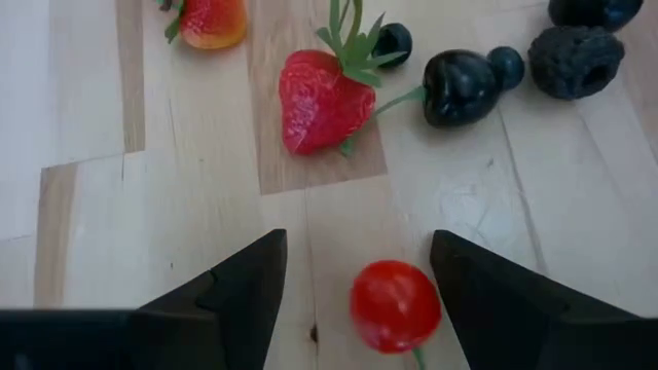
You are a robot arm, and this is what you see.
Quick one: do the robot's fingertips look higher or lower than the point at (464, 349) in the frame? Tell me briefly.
The robot's fingertips are higher in the frame.
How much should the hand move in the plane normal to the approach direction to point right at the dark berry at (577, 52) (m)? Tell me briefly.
Go 0.063 metres right and 0.058 metres up.
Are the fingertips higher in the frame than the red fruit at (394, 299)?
Yes.
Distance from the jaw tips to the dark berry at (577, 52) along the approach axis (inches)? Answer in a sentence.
The along-axis distance from the fingertips to the dark berry at (577, 52) works out to 0.4 inches.
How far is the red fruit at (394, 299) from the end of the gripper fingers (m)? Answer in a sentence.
The red fruit at (394, 299) sits 0.022 metres from the gripper's fingertips.
